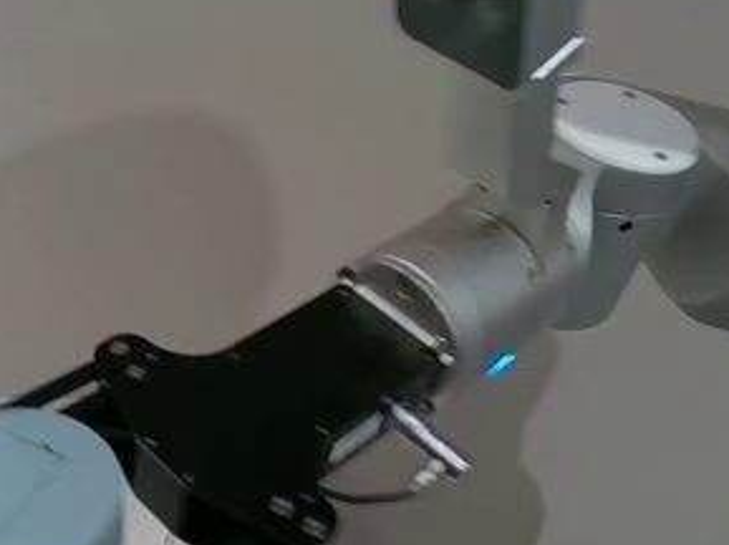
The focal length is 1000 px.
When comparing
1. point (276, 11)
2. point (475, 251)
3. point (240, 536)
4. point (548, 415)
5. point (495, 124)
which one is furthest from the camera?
point (548, 415)

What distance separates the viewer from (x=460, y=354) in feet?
1.039

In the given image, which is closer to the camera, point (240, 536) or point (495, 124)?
point (240, 536)

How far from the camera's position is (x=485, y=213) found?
351mm

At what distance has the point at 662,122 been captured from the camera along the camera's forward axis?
1.295 feet

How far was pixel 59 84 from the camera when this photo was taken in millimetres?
796

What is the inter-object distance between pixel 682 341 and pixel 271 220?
0.373m

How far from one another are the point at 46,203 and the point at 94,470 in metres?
0.636

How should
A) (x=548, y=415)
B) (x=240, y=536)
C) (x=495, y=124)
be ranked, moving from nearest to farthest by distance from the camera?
(x=240, y=536)
(x=495, y=124)
(x=548, y=415)

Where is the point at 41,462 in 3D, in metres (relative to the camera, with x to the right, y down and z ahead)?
(-0.077, 0.045, 0.228)

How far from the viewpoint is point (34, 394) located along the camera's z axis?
26.7 cm

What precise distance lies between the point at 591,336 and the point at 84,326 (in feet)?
1.454

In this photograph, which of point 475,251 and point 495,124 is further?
point 475,251

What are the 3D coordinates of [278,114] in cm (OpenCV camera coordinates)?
(-7.1, -12.7, 81.7)

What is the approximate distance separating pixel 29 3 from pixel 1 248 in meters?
0.205

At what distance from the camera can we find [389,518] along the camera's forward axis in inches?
37.30

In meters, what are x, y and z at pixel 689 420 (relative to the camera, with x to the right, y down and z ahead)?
(0.287, 0.134, 0.939)

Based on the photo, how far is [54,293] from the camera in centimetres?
84.5

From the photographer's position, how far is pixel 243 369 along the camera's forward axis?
29.0 centimetres

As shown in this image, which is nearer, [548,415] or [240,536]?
[240,536]

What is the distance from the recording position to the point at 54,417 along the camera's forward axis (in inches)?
9.41

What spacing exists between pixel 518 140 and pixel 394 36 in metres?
0.540

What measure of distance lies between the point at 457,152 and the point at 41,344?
0.636 m
